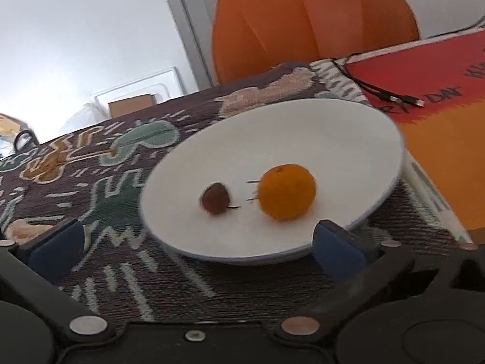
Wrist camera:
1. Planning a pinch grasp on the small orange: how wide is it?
4.0 cm
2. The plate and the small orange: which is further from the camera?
the plate
